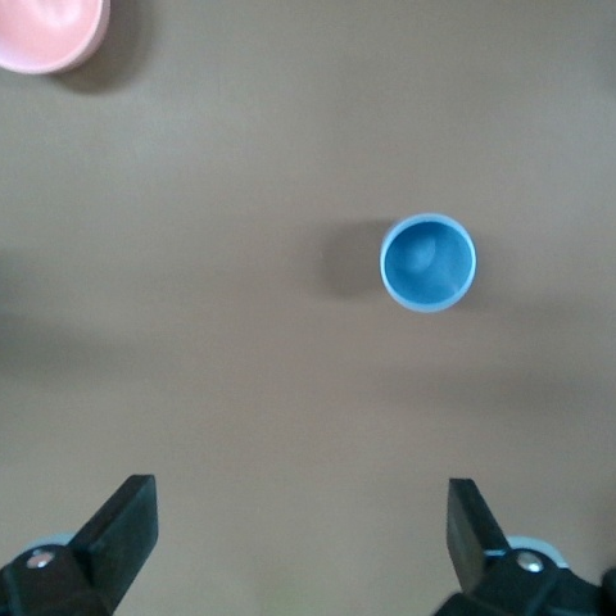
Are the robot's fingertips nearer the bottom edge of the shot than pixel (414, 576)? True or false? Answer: False
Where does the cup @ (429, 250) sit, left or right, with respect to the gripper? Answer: Right
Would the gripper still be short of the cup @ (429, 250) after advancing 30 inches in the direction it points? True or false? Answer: False
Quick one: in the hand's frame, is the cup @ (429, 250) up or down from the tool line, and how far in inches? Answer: Up by 3.1 inches
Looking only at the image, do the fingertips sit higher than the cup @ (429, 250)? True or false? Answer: False
